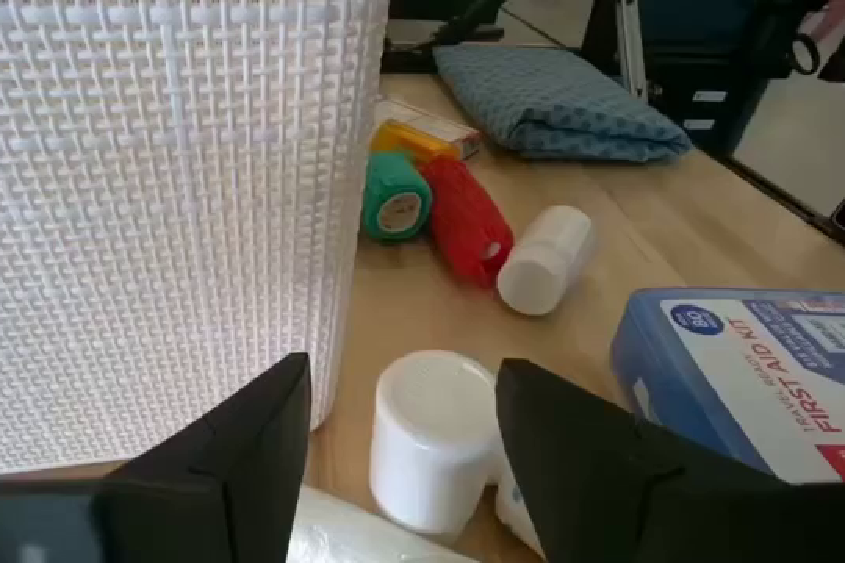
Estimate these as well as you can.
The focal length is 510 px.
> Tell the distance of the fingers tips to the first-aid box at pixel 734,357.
17.7 centimeters.
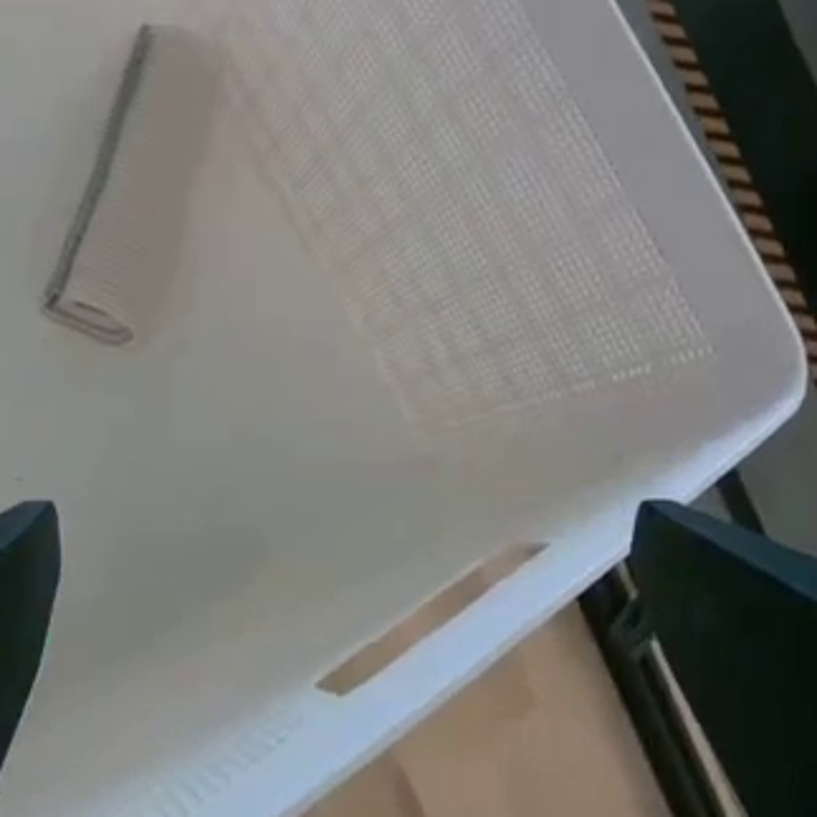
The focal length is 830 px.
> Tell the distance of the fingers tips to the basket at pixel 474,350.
28.5 centimeters.
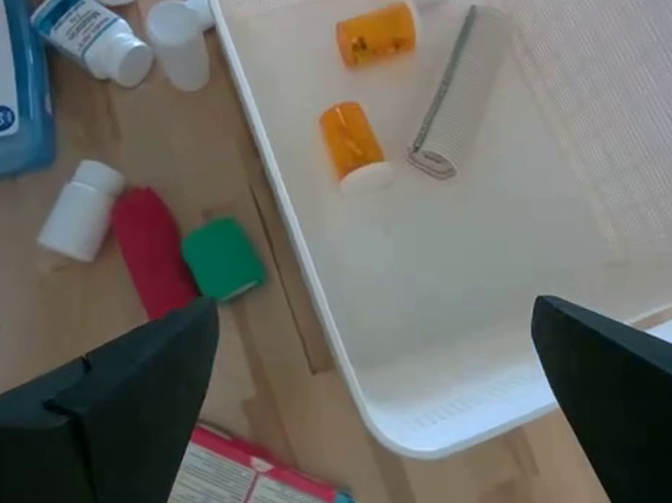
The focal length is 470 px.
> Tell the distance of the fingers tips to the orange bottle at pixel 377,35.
35.8 centimeters.
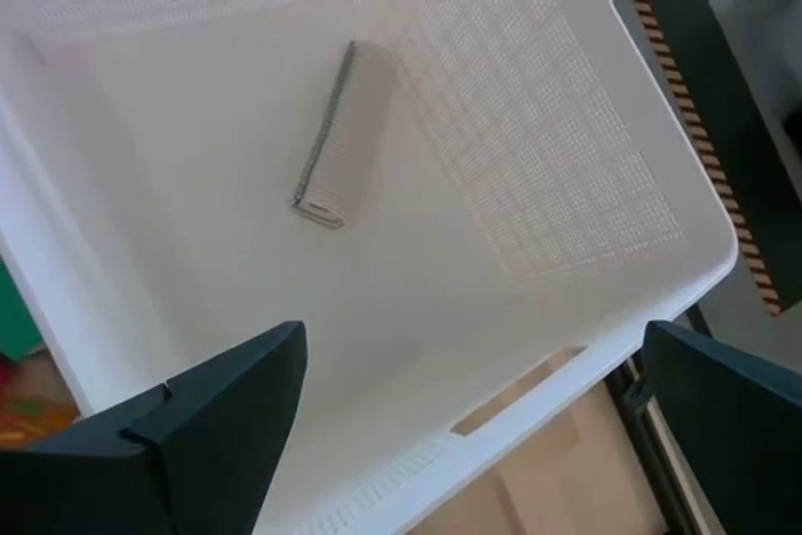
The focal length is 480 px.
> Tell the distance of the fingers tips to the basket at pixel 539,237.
28.9 centimeters.
